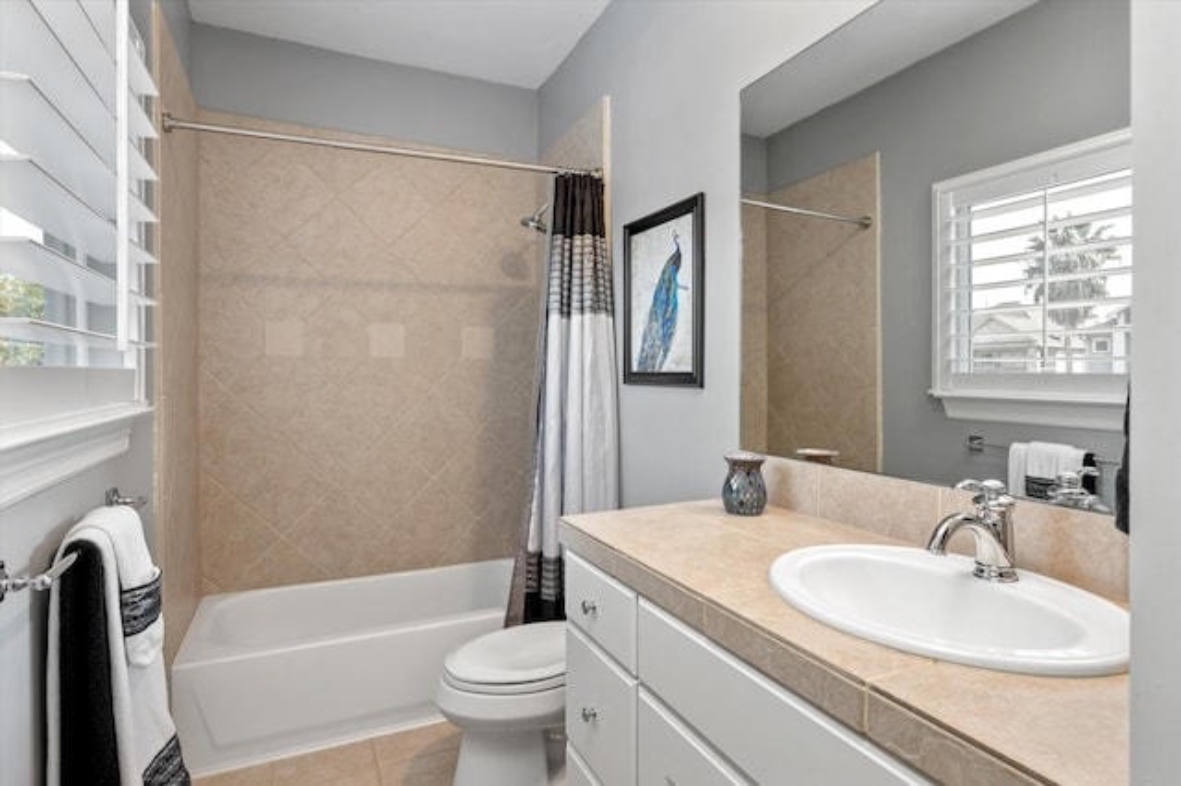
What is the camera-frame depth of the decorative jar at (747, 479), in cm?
153.9
